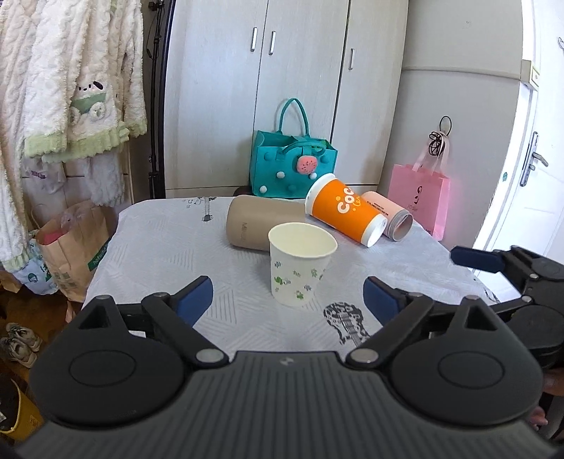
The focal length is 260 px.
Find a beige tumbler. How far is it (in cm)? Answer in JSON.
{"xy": [262, 226], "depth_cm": 34.2}
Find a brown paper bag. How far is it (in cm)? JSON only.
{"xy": [73, 247], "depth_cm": 68.7}
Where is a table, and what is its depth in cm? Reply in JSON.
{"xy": [158, 254], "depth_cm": 33.1}
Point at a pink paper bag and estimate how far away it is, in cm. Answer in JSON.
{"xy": [419, 197], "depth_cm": 97.4}
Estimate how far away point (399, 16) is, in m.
0.897
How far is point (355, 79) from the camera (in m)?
1.003
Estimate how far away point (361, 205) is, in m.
0.424
